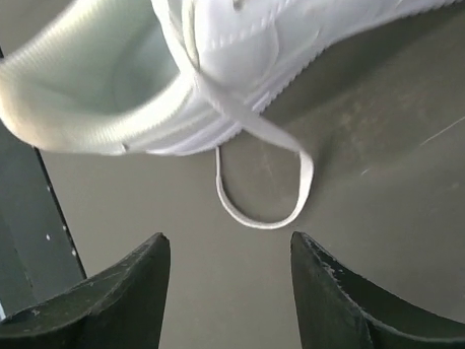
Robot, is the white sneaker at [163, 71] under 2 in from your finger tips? No.
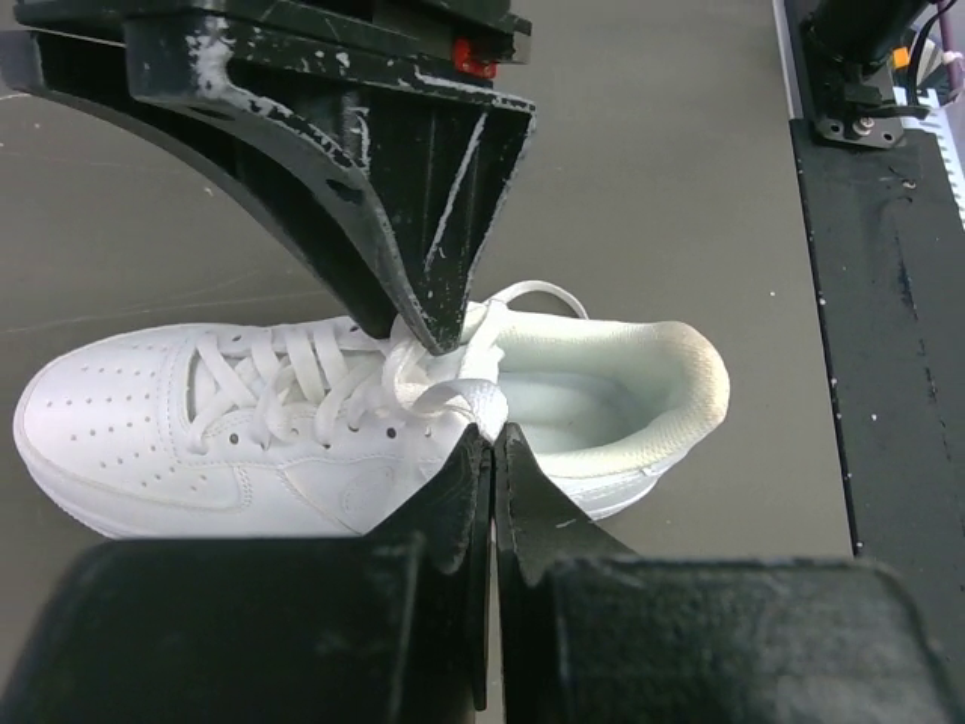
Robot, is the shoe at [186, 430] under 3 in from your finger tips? No.
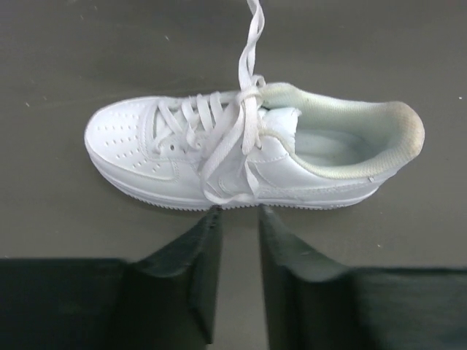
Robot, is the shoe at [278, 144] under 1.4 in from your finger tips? No.
